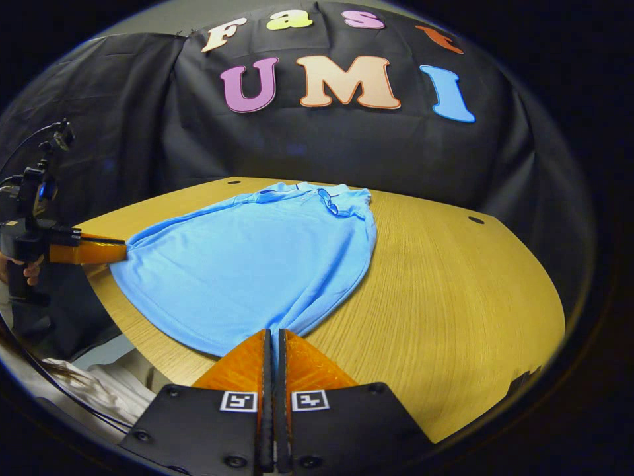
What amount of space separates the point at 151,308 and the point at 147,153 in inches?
39.64

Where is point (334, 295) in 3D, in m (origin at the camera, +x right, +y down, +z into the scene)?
(0.019, 0.063, 0.197)

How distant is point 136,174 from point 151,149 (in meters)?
0.17

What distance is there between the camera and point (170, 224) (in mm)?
322

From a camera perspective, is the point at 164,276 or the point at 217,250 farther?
the point at 217,250

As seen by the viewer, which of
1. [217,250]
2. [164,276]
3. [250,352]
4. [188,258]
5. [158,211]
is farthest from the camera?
[158,211]

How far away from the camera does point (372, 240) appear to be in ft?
1.02

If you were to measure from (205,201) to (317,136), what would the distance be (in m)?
0.50

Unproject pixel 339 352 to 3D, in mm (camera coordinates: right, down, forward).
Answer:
(22, 97, 138)

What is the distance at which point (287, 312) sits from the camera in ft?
0.56

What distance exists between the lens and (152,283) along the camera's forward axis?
0.579 ft

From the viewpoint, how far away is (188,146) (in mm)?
825

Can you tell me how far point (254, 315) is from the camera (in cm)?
16.4

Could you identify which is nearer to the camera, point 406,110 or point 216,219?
point 216,219

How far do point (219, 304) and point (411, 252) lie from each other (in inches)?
10.73

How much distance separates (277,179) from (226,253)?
646 millimetres

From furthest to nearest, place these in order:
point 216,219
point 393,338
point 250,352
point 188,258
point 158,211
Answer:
point 158,211 > point 216,219 > point 188,258 > point 393,338 > point 250,352

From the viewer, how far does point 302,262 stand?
0.26 meters

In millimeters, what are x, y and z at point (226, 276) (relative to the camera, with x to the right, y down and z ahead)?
(-99, 48, 215)

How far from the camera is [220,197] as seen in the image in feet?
1.77

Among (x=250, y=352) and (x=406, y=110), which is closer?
(x=250, y=352)

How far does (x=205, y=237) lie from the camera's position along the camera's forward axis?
0.30 m

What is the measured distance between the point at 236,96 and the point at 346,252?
89.4 cm
